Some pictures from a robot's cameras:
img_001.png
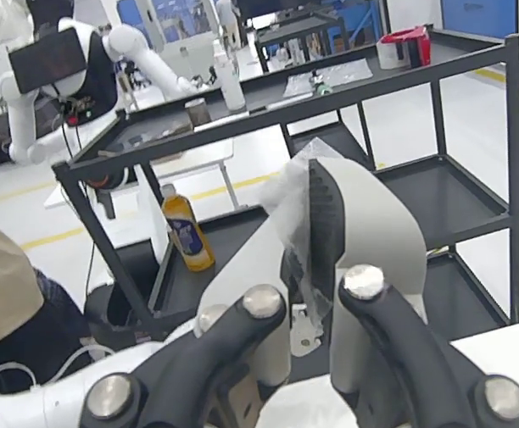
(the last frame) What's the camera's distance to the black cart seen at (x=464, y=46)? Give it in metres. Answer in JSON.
{"estimate_m": 0.66}
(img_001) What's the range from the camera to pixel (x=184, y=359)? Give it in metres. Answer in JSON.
{"estimate_m": 0.08}
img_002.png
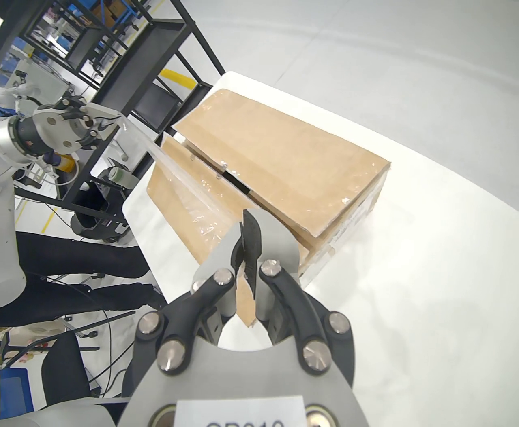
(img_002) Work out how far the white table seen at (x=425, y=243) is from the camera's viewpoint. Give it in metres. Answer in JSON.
{"estimate_m": 0.30}
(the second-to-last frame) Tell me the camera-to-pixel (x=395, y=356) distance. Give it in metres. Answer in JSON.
{"estimate_m": 0.07}
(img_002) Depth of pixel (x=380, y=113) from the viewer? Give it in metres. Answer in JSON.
{"estimate_m": 0.99}
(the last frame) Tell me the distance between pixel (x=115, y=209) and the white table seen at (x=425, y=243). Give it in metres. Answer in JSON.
{"estimate_m": 1.48}
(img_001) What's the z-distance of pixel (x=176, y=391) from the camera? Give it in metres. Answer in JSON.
{"estimate_m": 0.07}
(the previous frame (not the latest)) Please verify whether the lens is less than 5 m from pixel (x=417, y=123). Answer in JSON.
{"estimate": true}
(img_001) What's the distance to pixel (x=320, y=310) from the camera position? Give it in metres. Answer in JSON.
{"estimate_m": 0.12}
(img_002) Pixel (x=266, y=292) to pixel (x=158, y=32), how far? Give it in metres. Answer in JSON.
{"estimate_m": 1.07}
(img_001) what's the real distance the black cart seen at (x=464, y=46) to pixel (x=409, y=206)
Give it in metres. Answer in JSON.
{"estimate_m": 0.37}
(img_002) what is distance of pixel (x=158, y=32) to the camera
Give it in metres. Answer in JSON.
{"estimate_m": 0.72}
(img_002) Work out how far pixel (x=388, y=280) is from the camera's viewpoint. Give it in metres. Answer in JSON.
{"estimate_m": 0.31}
